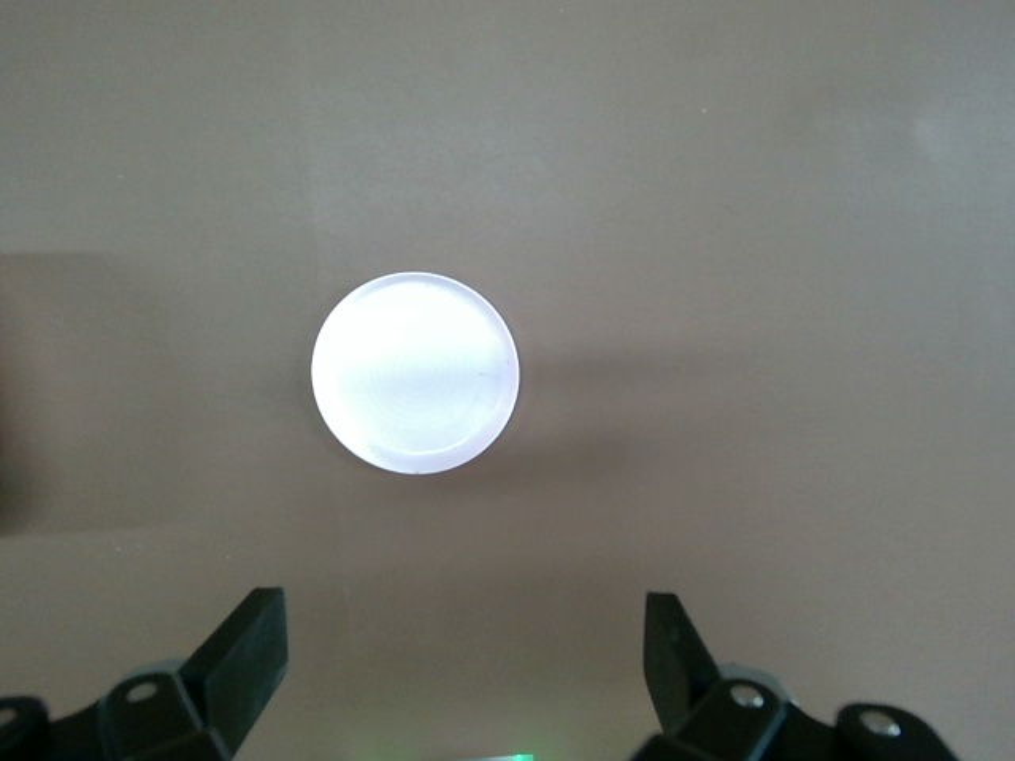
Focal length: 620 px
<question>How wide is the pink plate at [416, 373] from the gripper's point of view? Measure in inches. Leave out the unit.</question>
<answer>7.3</answer>
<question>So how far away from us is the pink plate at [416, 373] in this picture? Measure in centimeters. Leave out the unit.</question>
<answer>56.7</answer>
